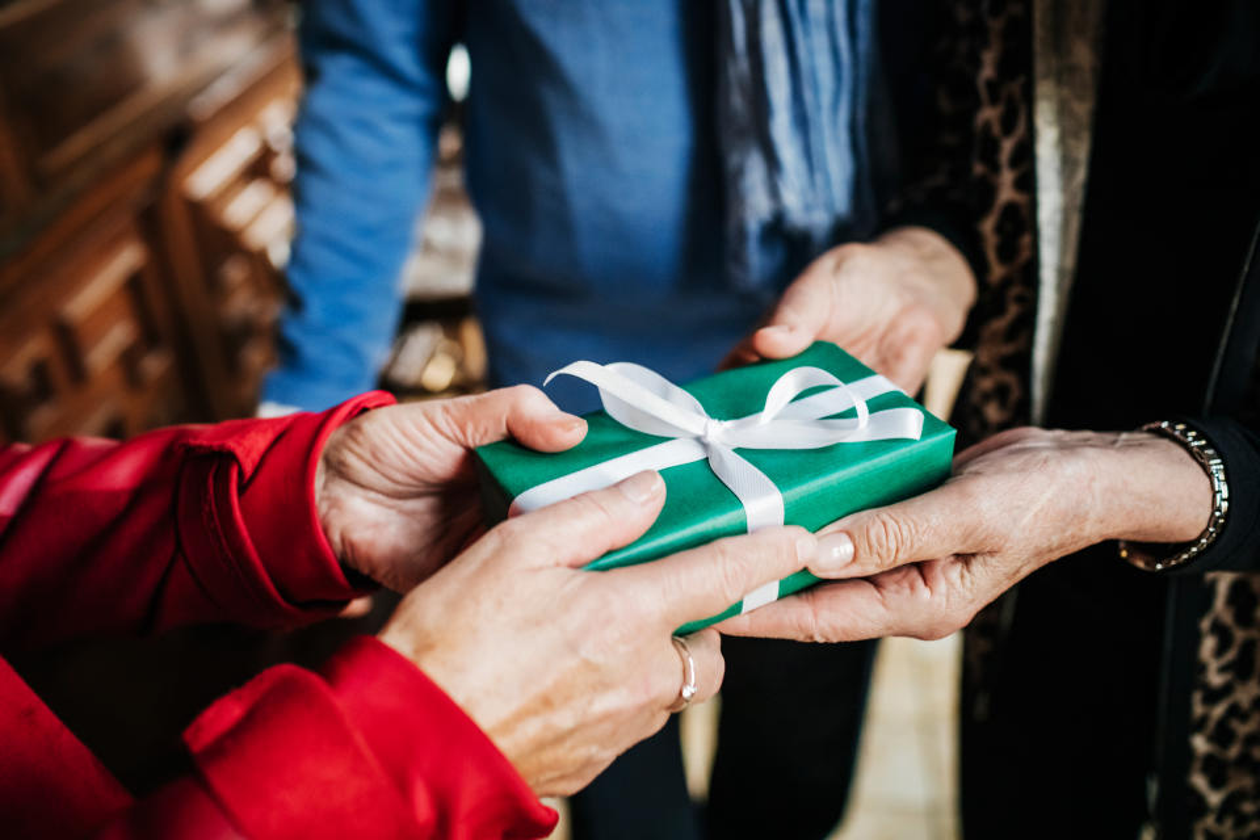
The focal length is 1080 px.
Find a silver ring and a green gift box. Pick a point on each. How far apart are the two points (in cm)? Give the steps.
Silver ring: pixel (685, 675), depth ≈ 35.7 cm
Green gift box: pixel (744, 445), depth ≈ 39.0 cm
Difference across the image ≈ 7.9 cm
Depth difference = 39.0 − 35.7 = 3.3 cm
Total distance = √(difference across the image² + depth difference²) = √(7.9² + 3.3²) = 8.6 cm
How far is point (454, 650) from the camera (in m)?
0.31
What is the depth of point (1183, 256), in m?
0.45
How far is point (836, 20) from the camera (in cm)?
50.3
